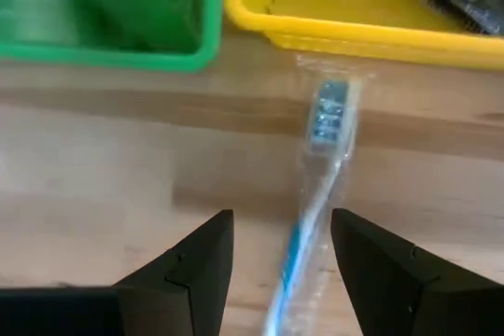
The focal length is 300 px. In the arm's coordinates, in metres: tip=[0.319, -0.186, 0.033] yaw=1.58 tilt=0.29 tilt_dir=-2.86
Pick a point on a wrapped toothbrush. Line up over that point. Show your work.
Wrapped toothbrush: pixel (314, 197)
Where the gripper would land: (286, 198)
Offset right in the picture ≈ 0.014 m
Offset up in the picture ≈ 0.001 m
Picture right, in the arm's axes = (cos(yaw), sin(yaw)) = (cos(1.58), sin(1.58)) = (-0.009, 1.000)
Picture up, in the arm's axes = (-sin(yaw), cos(yaw)) = (-1.000, -0.009)
Move = offset right · picture right + offset up · picture up = 0.014 · (-0.009, 1.000) + 0.001 · (-1.000, -0.009) = (-0.001, 0.014) m
Goal = tip + move = (0.319, -0.186) + (-0.001, 0.014) = (0.318, -0.172) m
Length of the move = √((-0.001)² + 0.014²) = 0.014 m
Lined up already (within 0.02 m)? 0.014 < 0.02, so yes
